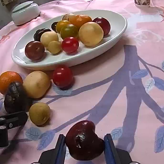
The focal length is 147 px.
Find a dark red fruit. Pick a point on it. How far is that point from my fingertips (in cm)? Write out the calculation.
Where the fingertips would meet: pixel (87, 142), depth ≈ 12.9 cm
Dark red fruit: pixel (84, 143), depth ≈ 10.9 cm
Forward = object depth − fingertip depth = 10.9 − 12.9 = -2.0 cm
Right of the fingertips ≈ -0.2 cm
Down from the fingertips ≈ -0.4 cm
Total distance = √(forward² + right² + down²) = √((-2.0)² + (-0.2)² + (-0.4)²) = 2.0 cm
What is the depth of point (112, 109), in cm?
17.3
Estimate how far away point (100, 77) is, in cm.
21.5
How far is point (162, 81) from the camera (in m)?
0.181
